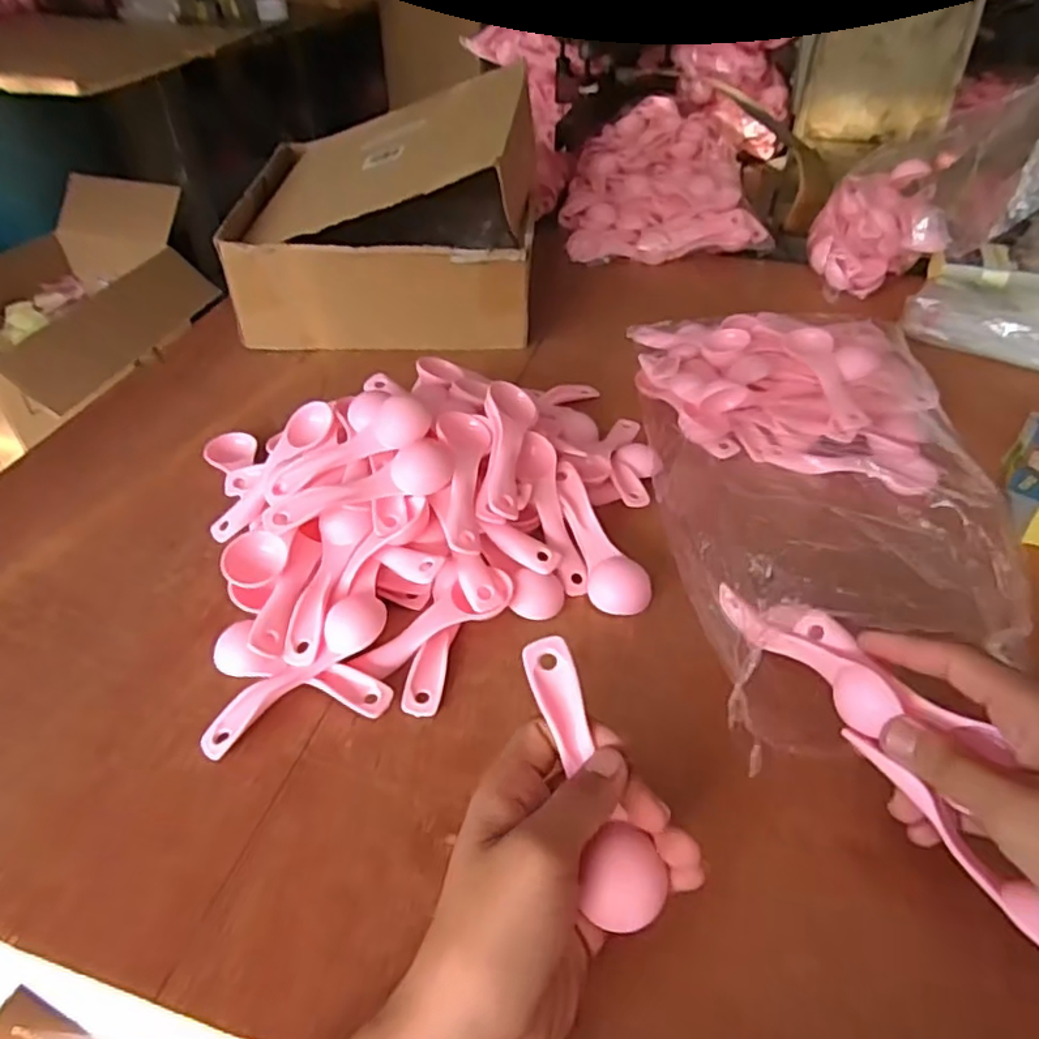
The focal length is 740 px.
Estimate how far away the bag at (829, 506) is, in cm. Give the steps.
Edge pixels: (684, 320), (838, 750)
Actual span across the line of sight ≈ 29.3 cm
Apparent span = √((838 − 684)² + (750 − 320)²) = 457 px
Distance = focal length × actual span ÷ apparent span = 740 × 29.3 ÷ 457 = 47.4 cm
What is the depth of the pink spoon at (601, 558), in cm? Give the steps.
Edge pixels: (557, 468), (650, 604)
Actual span across the line of sight ≈ 10.1 cm
Apparent span = √((650 − 557)² + (604 − 468)²) = 165 px
Distance = focal length × actual span ÷ apparent span = 740 × 10.1 ÷ 165 = 45.3 cm
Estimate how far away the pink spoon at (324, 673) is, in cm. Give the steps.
Edge pixels: (213, 761), (383, 603)
Actual span across the line of sight ≈ 12.0 cm
Apparent span = √((383 − 213)² + (761 − 603)²) = 232 px
Distance = focal length × actual span ÷ apparent span = 740 × 12.0 ÷ 232 = 38.3 cm
